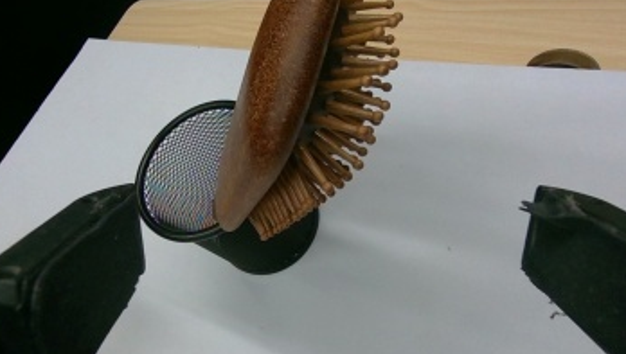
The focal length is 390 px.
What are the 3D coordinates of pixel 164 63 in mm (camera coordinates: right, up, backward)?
(-169, 129, -436)

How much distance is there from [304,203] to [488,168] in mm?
196

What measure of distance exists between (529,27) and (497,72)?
0.073 meters

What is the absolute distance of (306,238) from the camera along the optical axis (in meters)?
0.279

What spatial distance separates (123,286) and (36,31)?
1.445m

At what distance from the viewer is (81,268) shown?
0.063 meters

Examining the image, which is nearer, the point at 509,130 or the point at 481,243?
the point at 481,243

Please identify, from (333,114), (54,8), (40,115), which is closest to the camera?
(333,114)

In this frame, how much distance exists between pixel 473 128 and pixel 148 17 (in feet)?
1.502

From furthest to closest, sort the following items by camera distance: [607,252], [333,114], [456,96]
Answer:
[456,96] → [333,114] → [607,252]

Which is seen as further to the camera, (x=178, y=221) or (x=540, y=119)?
(x=540, y=119)

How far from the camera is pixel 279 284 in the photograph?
27.8 centimetres

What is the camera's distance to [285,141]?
98mm

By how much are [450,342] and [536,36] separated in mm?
253

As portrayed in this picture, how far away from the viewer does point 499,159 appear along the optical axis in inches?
10.54

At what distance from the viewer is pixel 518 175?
25.9cm

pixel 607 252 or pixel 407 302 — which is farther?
pixel 407 302

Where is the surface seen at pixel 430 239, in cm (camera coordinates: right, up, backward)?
(7.7, -4.1, -25.9)

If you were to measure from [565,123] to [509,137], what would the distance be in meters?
0.035

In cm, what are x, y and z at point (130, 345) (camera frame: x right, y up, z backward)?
(-13.9, -12.9, -29.3)

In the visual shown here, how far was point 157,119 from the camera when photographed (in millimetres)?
396

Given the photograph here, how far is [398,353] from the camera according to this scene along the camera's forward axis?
0.236 m

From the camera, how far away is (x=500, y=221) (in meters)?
0.250
